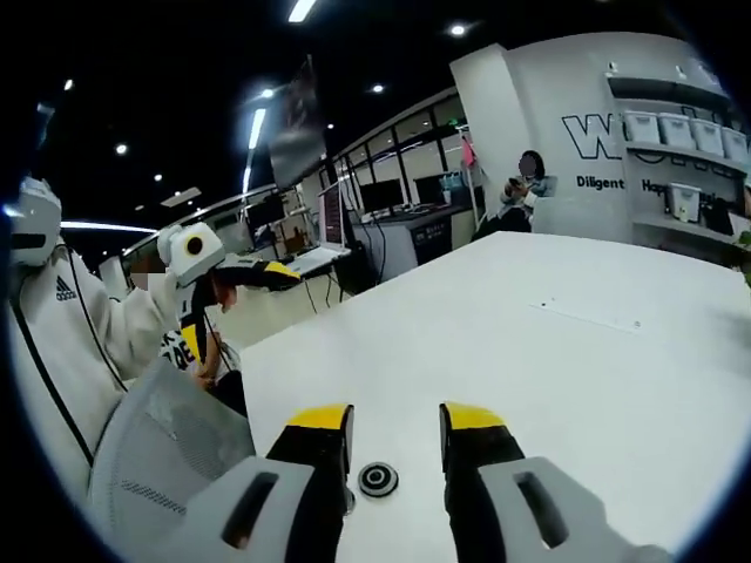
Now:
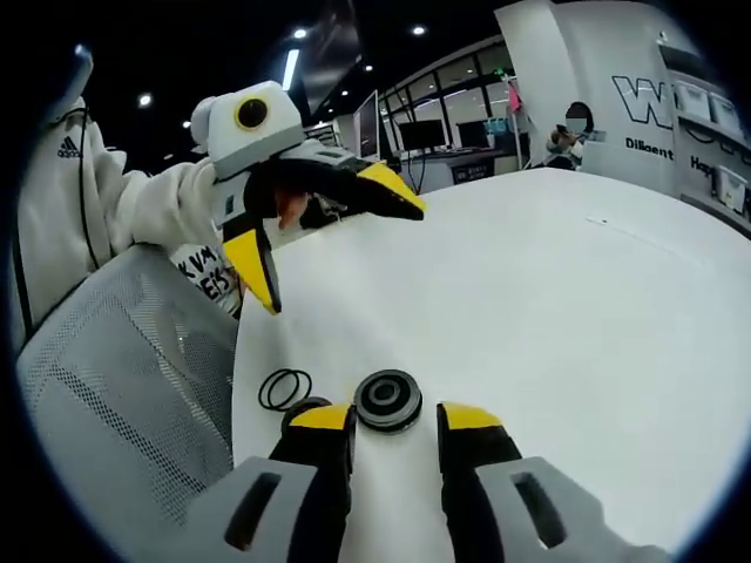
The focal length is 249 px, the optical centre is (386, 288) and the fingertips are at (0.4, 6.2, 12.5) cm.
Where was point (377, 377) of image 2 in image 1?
[370, 467]
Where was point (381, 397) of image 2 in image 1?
[374, 479]
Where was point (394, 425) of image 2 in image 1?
[383, 494]
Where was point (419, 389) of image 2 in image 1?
[396, 473]
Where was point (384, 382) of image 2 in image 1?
[375, 471]
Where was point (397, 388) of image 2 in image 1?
[383, 474]
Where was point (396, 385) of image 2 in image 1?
[382, 472]
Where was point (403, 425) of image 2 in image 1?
[388, 492]
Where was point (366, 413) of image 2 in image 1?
[364, 486]
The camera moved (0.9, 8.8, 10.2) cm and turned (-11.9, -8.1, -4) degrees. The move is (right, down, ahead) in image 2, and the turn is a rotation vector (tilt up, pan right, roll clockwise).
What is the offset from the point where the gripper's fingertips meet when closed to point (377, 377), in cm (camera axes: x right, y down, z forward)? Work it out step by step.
Match in image 1: (370, 467)
Lens distortion: too large to triangulate
Depth by eye ≈ 15.6 cm
Right of the camera ≈ -0.6 cm
Down from the camera ≈ 5.9 cm
Offset = (right, down, depth) - fingertips = (-0.6, 5.9, 15.6) - (0.4, 6.2, 12.5) = (-1.0, -0.3, 3.1) cm
Between the fingers? no
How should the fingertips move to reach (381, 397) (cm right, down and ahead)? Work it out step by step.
Match in image 1: (374, 479)
Lens distortion: too large to triangulate
Depth by eye ≈ 14.2 cm
Right of the camera ≈ -0.3 cm
Down from the camera ≈ 6.7 cm
Offset = (right, down, depth) - fingertips = (-0.3, 6.7, 14.2) - (0.4, 6.2, 12.5) = (-0.7, 0.5, 1.7) cm
Between the fingers? no
